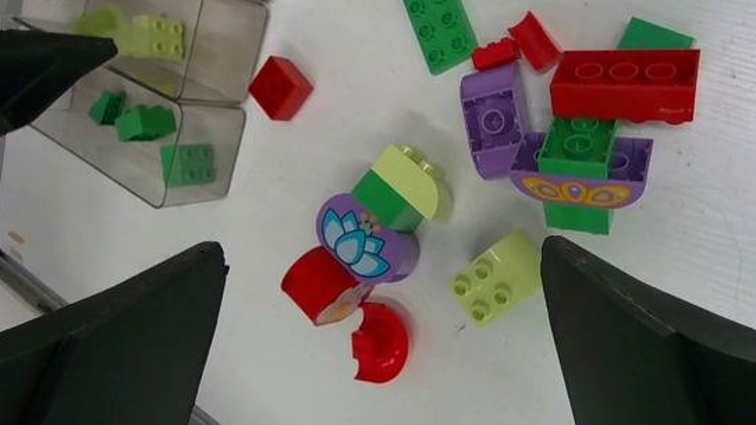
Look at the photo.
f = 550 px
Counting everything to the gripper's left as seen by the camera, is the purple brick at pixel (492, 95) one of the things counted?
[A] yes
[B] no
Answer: B
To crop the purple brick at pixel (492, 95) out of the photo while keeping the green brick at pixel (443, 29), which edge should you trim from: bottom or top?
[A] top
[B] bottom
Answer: B
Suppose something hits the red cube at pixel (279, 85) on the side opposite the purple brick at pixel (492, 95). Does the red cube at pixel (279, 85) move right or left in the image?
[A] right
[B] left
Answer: A
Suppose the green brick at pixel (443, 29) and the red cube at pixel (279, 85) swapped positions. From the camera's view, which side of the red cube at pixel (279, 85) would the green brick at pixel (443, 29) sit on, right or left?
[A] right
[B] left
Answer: B
